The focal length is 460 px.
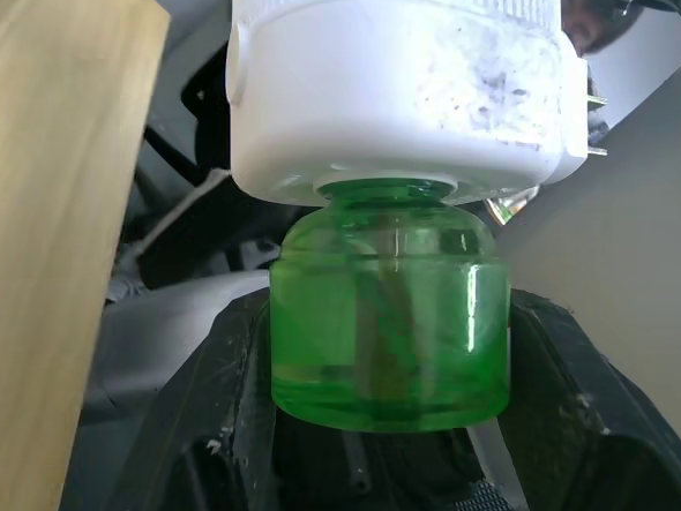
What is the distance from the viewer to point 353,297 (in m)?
0.070

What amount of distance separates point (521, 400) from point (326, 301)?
36mm

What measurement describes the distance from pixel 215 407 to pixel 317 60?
48mm

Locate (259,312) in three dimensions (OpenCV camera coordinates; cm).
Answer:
(-1.4, 1.0, 7.7)

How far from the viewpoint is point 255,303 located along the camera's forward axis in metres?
0.080

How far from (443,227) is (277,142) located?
28mm

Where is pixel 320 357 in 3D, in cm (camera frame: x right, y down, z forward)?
(-0.3, 1.6, 7.3)

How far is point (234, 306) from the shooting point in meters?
0.081

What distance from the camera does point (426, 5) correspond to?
6.1 centimetres

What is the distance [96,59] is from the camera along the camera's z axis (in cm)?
36.1

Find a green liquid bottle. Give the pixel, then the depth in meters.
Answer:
(390, 332), 0.070 meters

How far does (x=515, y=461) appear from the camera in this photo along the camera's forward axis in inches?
3.02

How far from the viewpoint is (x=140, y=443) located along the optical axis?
60mm

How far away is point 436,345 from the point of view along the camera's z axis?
2.73 inches
